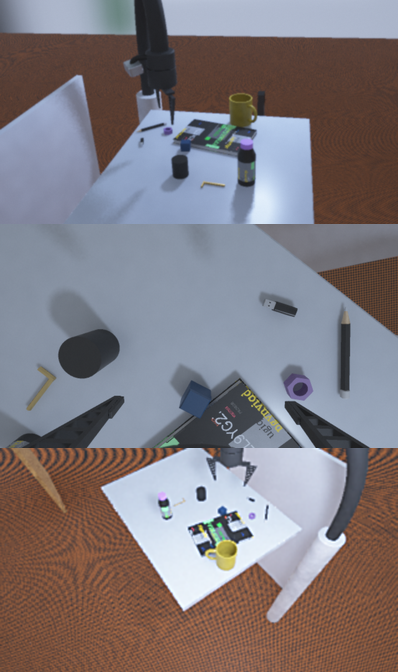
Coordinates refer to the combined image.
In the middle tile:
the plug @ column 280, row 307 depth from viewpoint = 237 mm
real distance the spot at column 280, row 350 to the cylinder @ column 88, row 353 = 204 mm
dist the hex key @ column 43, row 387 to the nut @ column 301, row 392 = 305 mm
